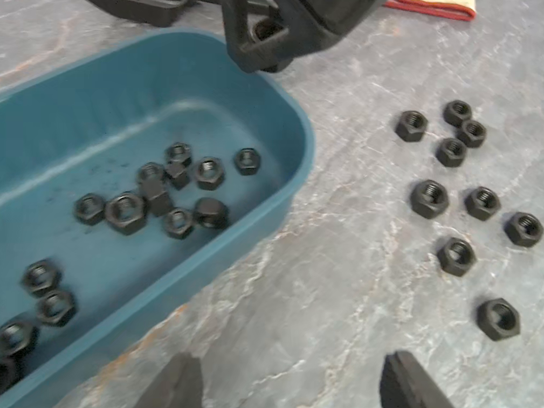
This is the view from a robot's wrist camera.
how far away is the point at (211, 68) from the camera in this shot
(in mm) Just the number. 279
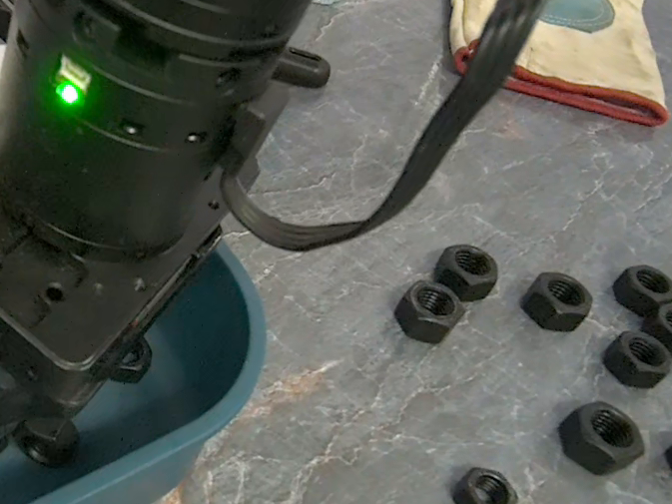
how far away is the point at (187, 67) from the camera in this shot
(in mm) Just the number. 121
